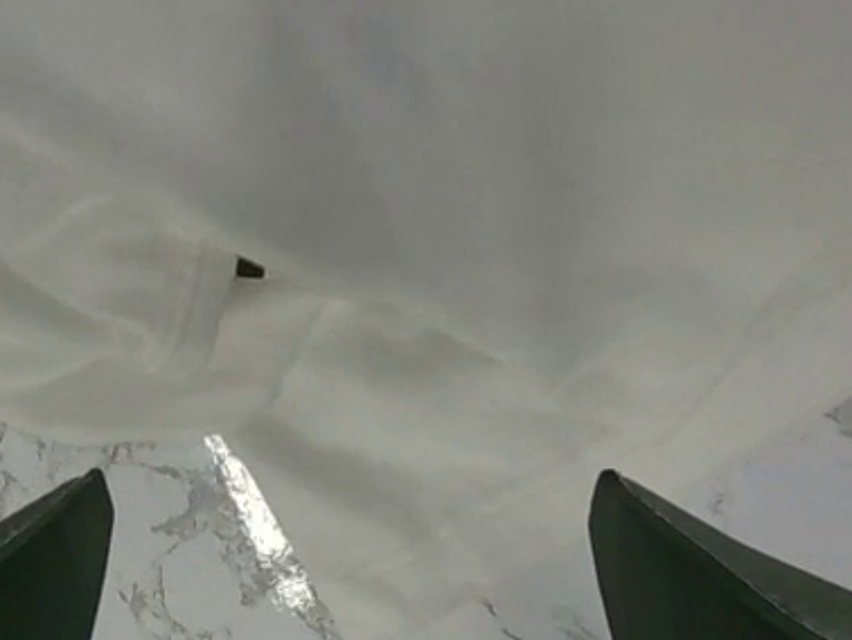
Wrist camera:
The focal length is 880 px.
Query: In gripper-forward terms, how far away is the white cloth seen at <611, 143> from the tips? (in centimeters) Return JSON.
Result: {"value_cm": 10.3}
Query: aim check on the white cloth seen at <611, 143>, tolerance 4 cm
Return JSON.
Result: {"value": false}
